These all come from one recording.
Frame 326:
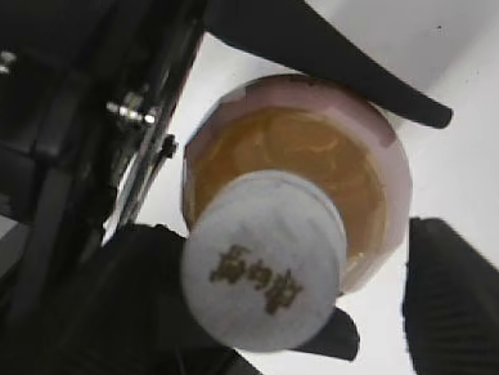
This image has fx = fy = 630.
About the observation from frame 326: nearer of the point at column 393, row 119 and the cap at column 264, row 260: The cap at column 264, row 260
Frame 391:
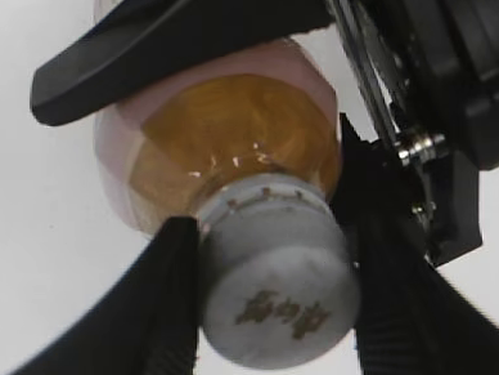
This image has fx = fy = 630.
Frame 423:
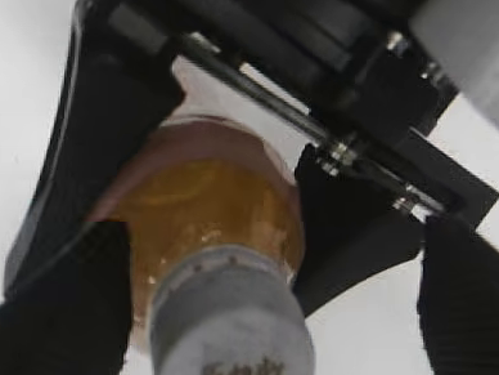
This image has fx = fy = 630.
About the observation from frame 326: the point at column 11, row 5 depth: 138 mm
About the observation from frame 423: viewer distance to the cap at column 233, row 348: 105 mm
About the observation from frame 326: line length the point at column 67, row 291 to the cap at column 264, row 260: 30 mm
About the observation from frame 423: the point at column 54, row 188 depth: 135 mm
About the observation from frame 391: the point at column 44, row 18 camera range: 280 mm
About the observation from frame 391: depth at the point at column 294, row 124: 130 mm
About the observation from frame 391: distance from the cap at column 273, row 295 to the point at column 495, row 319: 388 mm
